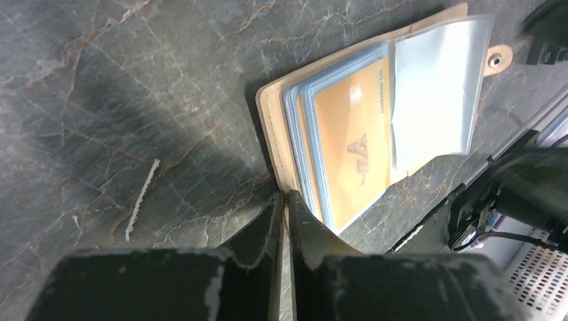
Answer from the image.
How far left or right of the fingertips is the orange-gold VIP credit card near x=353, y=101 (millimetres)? 35 millimetres to the right.
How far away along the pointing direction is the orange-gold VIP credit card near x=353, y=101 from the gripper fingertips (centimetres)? 3.3 centimetres.
